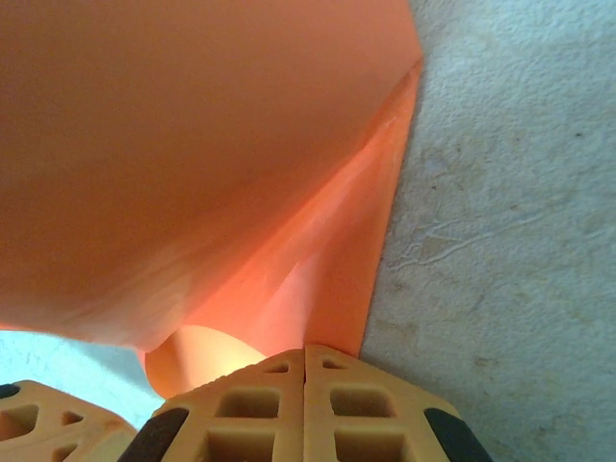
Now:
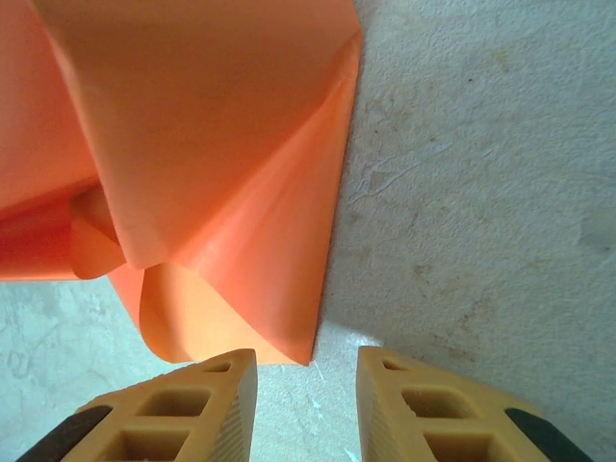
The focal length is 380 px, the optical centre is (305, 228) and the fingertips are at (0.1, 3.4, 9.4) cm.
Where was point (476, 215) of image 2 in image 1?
[570, 311]
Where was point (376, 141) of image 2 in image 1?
[434, 200]
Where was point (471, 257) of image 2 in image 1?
[556, 361]
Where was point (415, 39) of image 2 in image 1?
[498, 72]
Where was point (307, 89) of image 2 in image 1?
[345, 132]
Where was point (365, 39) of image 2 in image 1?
[425, 67]
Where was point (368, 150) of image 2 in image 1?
[421, 209]
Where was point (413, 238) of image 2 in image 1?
[475, 323]
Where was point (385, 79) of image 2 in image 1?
[451, 122]
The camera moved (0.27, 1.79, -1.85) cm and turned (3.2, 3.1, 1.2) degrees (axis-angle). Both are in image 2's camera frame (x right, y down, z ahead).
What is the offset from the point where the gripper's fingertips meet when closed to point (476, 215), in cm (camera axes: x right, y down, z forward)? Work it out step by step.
Same point in image 1: (570, 311)
Lens distortion: small
Corrected for the turn = (570, 311) rotated by (-3.2, -3.1, -1.2) degrees = (546, 325)
Disparity in y = 325 - 215 = 110 px
Pixels from centre = 325 - 228 = 97 px
Depth = (focal length * move down - pixels from centre * move ahead) / disparity = (380 * 1.79 - 97 * (-1.85)) / 110 = (680.2 - (-179.45)) / 110 = 859.65 / 110 = 7.8 cm
Right of the camera = (x - centre x) * depth / focal length = (476 - 305) * 7.8 / 380 = 3.5 cm
Down from the camera = (y - centre y) * depth / focal length = (215 - 228) * 7.8 / 380 = -0.3 cm
From the fingertips = (right, down, depth) - fingertips = (3.5, -0.3, 7.8) - (0.1, 3.4, 9.4) = (3.4, -3.7, -1.6) cm
Between the fingers? no
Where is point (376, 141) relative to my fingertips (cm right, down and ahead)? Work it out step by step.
Same point in image 1: (434, 200)
Lens distortion: small
Corrected for the turn = (434, 200) rotated by (-3.2, -3.1, -1.2) degrees = (411, 219)
Disparity in y = 219 - 141 = 78 px
Pixels from centre = 219 - 228 = -9 px
Depth = (focal length * move down - pixels from centre * move ahead) / disparity = (380 * 1.79 - (-9) * (-1.85)) / 78 = (680.2 - 16.65) / 78 = 663.55 / 78 = 8.5 cm
Right of the camera = (x - centre x) * depth / focal length = (376 - 305) * 8.5 / 380 = 1.6 cm
Down from the camera = (y - centre y) * depth / focal length = (141 - 228) * 8.5 / 380 = -1.9 cm
From the fingertips = (right, down, depth) - fingertips = (1.6, -1.9, 8.5) - (0.1, 3.4, 9.4) = (1.5, -5.3, -0.9) cm
Between the fingers? no
